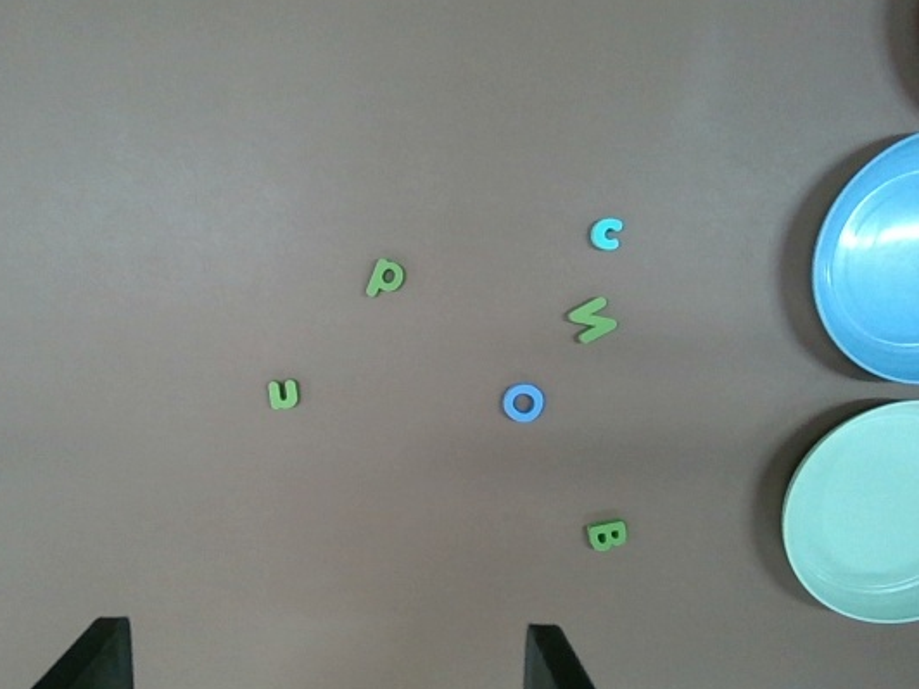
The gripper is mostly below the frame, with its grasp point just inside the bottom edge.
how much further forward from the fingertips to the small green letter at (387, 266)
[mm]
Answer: Approx. 400 mm.
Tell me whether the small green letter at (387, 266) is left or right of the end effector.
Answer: My answer: right.
